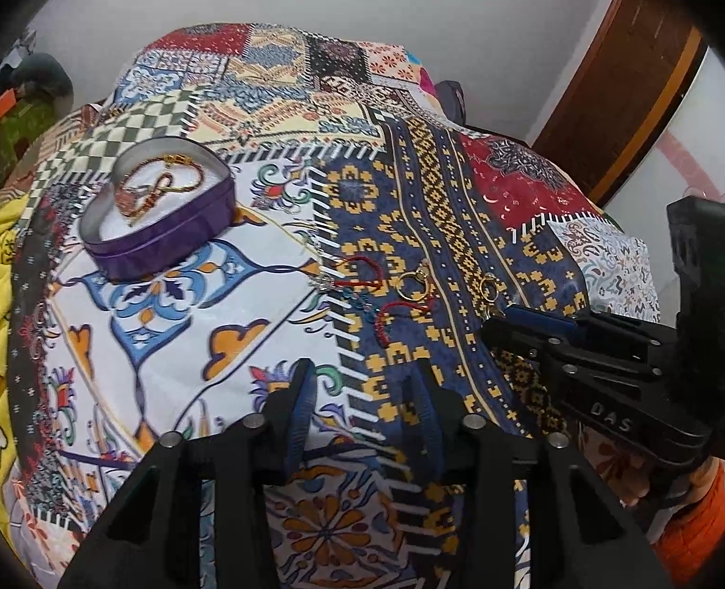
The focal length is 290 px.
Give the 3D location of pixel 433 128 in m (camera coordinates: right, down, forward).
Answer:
(0.070, -0.166, 0.248)

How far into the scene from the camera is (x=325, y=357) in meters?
0.134

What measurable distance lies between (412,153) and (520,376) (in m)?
0.197

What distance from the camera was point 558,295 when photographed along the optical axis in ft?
0.554

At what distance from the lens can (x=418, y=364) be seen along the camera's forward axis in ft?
0.376

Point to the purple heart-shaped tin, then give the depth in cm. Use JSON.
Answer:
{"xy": [161, 235], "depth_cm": 12.1}

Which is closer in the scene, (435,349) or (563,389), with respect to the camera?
(563,389)

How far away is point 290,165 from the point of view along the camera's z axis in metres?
0.198

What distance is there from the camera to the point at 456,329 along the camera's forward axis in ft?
0.535

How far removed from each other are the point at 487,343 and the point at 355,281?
3.47 inches

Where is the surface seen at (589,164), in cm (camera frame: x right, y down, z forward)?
(136.8, -78.6, 120.3)

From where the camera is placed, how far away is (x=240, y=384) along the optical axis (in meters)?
0.113

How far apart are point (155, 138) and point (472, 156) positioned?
288 millimetres

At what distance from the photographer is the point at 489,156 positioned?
271 mm

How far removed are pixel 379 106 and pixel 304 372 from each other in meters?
0.536

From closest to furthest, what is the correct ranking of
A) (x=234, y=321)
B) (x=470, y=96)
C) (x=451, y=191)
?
(x=234, y=321) < (x=451, y=191) < (x=470, y=96)

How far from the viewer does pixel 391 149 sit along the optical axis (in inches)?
8.76

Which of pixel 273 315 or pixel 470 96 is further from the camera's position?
pixel 470 96
